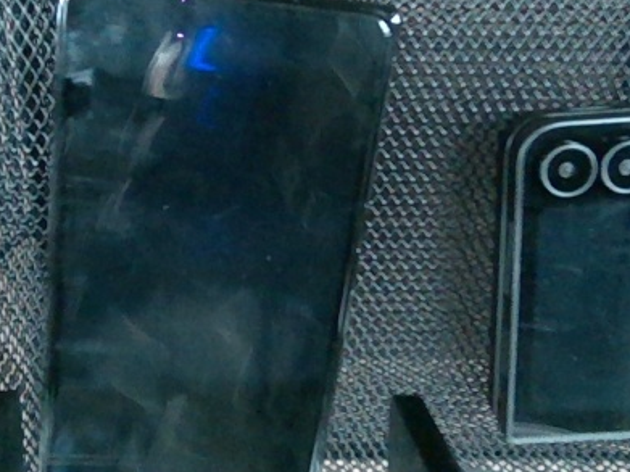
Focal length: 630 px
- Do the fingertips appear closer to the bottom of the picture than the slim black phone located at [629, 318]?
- yes
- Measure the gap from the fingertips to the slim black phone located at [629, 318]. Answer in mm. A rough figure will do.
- around 106 millimeters
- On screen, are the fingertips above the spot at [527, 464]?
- yes
